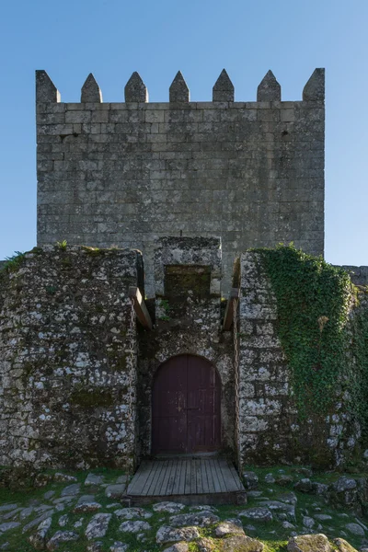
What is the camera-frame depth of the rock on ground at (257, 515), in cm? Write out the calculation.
Edge pixels: (238, 514), (272, 514)
Actual span across the line of sight ≈ 34.7 cm
Span in the image = 272 − 238 = 34 px
Focal length ≈ 540 px
Distance from the camera = focal length × actual span / span in the image = 540 × 34.7 / 34 = 551.1 cm
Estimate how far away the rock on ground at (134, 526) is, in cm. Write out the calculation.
Edge pixels: (119, 527), (150, 526)
Actual span across the line of sight ≈ 31.0 cm
Span in the image = √((150 − 119)² + (527 − 526)²) = 31 px
Distance from the camera = focal length × actual span / span in the image = 540 × 31.0 / 31 = 540.0 cm
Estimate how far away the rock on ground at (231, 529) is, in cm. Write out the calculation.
Edge pixels: (213, 531), (242, 527)
Actual span across the line of sight ≈ 28.1 cm
Span in the image = √((242 − 213)² + (531 − 527)²) = 29 px
Distance from the camera = focal length × actual span / span in the image = 540 × 28.1 / 29 = 523.2 cm
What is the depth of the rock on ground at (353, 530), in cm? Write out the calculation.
Edge pixels: (345, 524), (365, 534)
Actual span across the line of sight ≈ 22.9 cm
Span in the image = √((365 − 345)² + (534 − 524)²) = 22 px
Distance from the camera = focal length × actual span / span in the image = 540 × 22.9 / 22 = 562.1 cm
